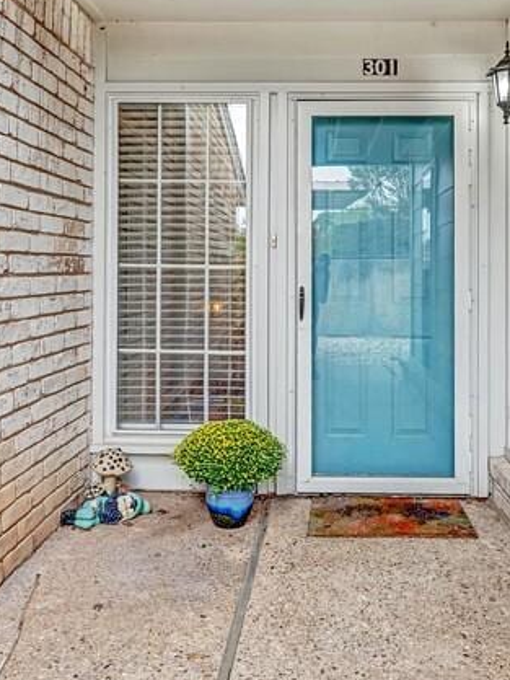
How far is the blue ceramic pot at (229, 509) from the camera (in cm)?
339.3
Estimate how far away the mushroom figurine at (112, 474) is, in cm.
370.7
